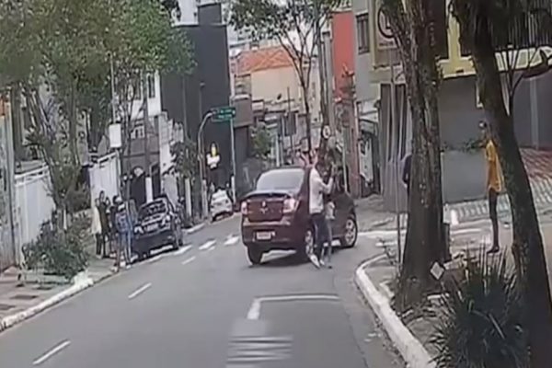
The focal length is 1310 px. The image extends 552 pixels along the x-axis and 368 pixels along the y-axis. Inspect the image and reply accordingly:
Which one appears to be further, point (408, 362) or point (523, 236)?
point (408, 362)

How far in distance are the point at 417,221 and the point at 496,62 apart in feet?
27.8

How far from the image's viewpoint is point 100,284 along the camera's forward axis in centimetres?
2889

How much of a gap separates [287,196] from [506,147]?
18.8 metres

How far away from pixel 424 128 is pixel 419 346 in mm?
4612

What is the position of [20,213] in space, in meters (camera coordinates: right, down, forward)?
(-6.96, 0.82, 35.59)

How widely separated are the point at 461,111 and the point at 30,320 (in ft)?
69.1

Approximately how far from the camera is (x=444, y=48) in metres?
21.3

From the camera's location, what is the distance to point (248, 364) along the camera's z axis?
14.3 m

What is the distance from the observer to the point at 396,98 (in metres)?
41.0

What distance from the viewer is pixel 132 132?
50844 millimetres

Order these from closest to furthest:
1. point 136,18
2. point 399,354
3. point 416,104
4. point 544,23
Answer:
point 544,23
point 399,354
point 416,104
point 136,18

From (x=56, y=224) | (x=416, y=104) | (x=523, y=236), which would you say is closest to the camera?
(x=523, y=236)

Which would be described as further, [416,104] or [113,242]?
[113,242]

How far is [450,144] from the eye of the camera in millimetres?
39656

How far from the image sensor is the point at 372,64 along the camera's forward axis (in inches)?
1756

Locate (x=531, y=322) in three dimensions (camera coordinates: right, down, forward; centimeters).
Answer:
(173, 94, 883)

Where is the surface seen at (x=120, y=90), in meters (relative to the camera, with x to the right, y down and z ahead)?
(-5.17, -3.11, 43.53)

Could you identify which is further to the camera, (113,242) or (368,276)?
(113,242)

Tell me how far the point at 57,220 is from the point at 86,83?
7377mm

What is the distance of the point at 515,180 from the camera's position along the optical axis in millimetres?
8875

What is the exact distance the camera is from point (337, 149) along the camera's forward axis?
214 ft

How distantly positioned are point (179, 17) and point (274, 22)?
8171 millimetres
